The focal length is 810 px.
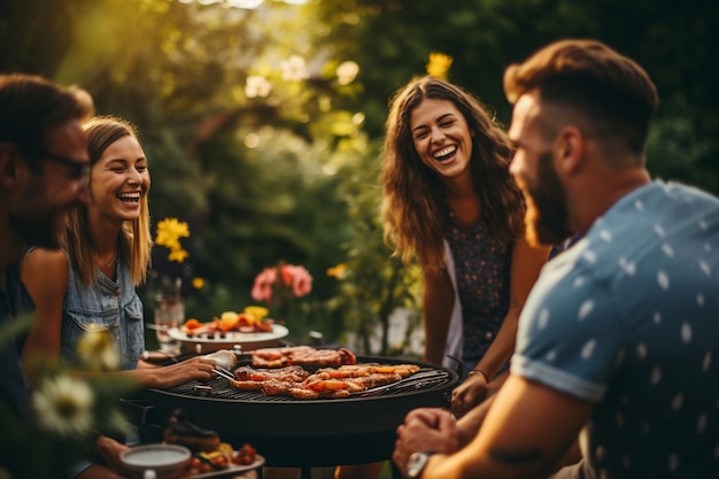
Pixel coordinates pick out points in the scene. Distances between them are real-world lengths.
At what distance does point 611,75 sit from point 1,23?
325 inches

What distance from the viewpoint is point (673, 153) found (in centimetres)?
1494

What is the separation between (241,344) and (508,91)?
2314mm

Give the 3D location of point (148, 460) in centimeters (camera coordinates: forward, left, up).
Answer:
(222, 58, -61)

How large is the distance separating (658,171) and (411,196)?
1205 centimetres

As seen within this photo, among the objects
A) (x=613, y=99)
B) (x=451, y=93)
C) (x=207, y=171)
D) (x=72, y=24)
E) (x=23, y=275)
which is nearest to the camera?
(x=613, y=99)

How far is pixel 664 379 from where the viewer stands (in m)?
2.03

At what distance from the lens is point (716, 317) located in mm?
2070

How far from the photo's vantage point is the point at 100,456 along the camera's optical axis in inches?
121

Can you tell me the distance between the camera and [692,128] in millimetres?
15203

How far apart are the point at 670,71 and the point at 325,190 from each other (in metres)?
6.87

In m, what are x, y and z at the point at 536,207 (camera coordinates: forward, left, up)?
(2.29, -0.50, 0.09)

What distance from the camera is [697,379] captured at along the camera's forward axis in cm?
206

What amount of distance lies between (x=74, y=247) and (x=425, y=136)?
1.85m

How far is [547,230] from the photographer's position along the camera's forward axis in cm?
235

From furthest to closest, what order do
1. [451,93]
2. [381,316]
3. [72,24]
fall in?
[72,24] → [381,316] → [451,93]

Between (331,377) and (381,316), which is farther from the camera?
(381,316)

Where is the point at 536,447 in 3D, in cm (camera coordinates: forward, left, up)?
(196, -43, -50)

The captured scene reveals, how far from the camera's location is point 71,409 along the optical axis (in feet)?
5.51

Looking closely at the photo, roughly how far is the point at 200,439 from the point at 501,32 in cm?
1139

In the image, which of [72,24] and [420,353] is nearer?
[420,353]

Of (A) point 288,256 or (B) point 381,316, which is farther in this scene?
(A) point 288,256

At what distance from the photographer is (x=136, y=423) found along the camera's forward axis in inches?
124
